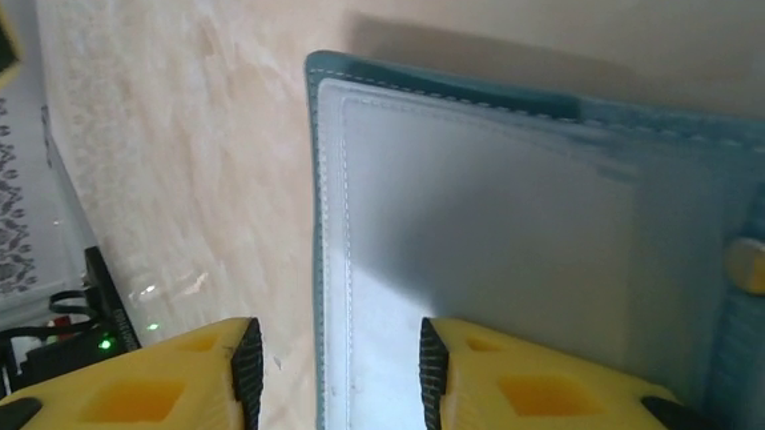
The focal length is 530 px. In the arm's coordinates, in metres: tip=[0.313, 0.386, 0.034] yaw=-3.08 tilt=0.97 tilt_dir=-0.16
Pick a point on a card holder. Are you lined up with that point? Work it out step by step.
Card holder: at (566, 222)
Going straight down, the gripper lands at: (401, 316)
Gap right in the image ≈ 0.030 m
Gap up in the image ≈ 0.029 m
Image right, in the arm's axes = (cos(yaw), sin(yaw)) = (cos(-3.08), sin(-3.08)) = (-0.998, -0.062)
Image up, in the arm's axes = (-sin(yaw), cos(yaw)) = (0.062, -0.998)
Move = gap right × image right + gap up × image up = 0.030 × (-0.998, -0.062) + 0.029 × (0.062, -0.998) = (-0.028, -0.031) m
New position = tip + move = (0.313, 0.386) + (-0.028, -0.031) = (0.285, 0.355) m
Length of the move = √((-0.028)² + (-0.031)²) = 0.042 m
Lined up (within 0.02 m)? 0.042 ≥ 0.02, so no
